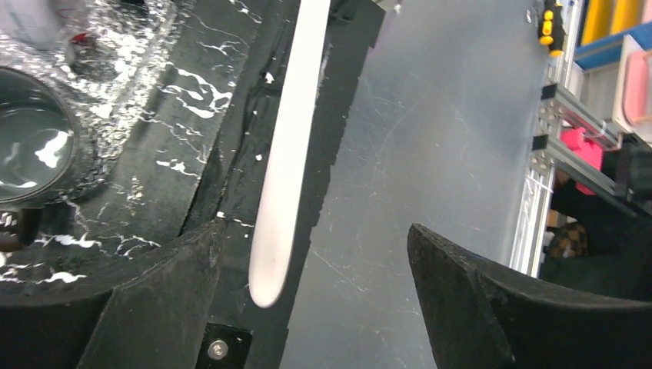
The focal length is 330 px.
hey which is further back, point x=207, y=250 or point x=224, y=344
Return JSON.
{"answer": "point x=224, y=344"}
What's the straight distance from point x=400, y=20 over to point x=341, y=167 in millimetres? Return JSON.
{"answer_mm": 246}
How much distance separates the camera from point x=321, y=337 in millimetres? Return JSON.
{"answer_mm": 409}
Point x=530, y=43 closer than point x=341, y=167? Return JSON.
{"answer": false}
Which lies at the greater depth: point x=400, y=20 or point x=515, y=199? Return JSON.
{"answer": "point x=515, y=199"}
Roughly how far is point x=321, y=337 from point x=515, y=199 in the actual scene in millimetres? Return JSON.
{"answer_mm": 427}
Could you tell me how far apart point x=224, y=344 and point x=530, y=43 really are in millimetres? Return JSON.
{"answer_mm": 728}
